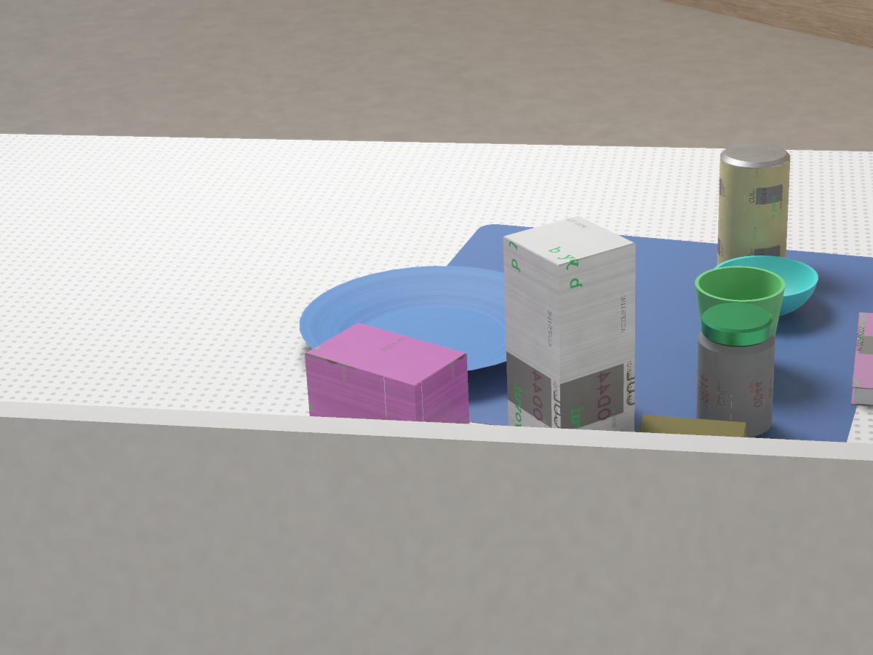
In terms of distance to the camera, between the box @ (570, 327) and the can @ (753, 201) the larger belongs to the can.
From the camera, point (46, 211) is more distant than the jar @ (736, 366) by 1.9 ft.
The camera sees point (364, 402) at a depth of 4.7 ft.
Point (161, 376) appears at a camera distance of 5.3 ft.
